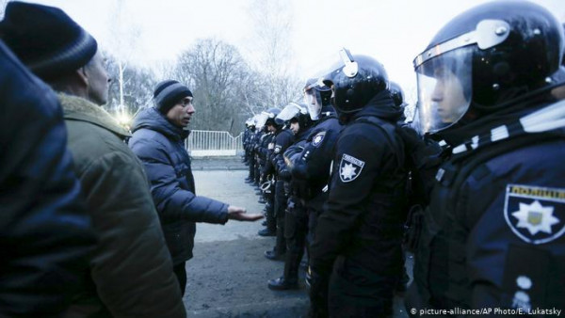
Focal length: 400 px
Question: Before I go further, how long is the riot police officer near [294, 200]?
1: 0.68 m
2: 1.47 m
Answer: 2

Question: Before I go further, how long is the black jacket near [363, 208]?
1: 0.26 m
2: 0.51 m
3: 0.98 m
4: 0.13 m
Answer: 3

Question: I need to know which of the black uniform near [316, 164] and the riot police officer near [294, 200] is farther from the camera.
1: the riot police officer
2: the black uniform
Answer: 1

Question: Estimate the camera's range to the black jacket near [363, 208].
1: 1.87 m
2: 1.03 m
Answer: 1

